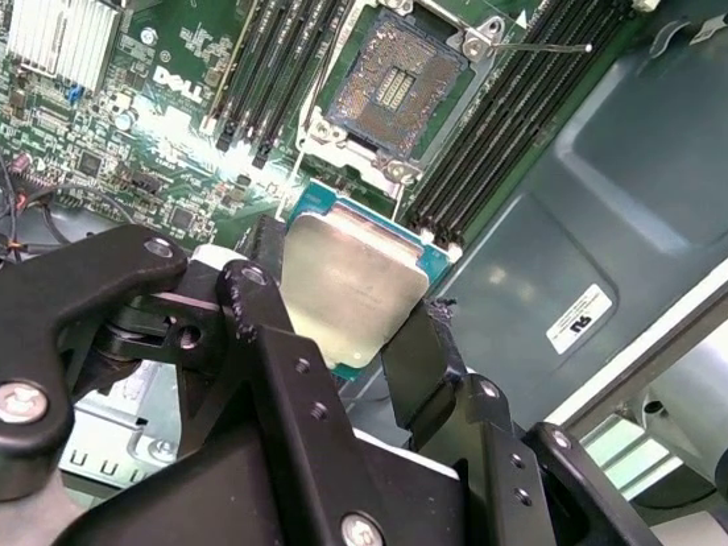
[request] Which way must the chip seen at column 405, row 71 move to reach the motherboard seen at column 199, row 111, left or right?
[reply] Left
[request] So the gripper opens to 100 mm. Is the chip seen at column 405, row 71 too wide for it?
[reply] No
